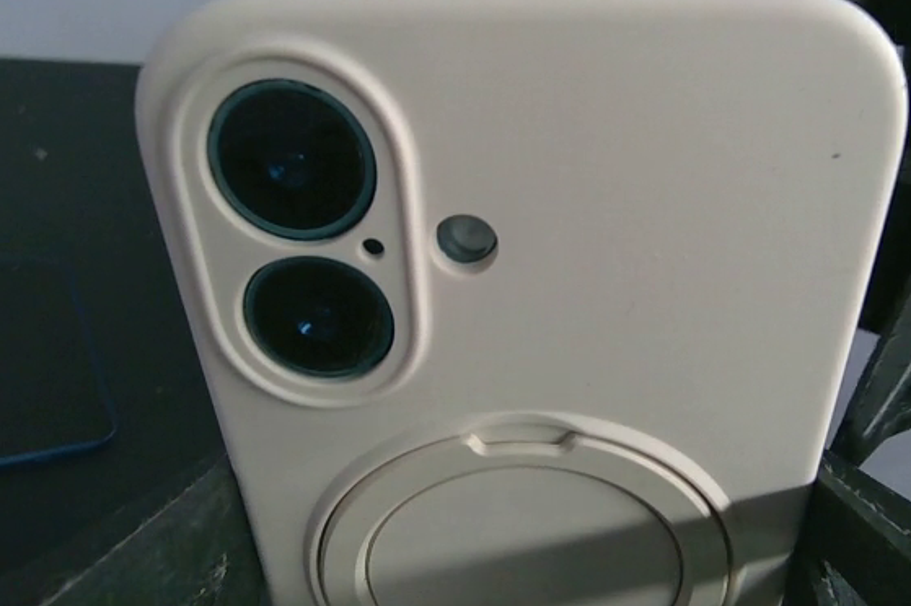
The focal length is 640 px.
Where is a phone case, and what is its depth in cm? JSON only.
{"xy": [571, 460], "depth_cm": 7.9}
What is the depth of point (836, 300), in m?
0.07
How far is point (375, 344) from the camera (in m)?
0.07
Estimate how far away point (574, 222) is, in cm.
6.8
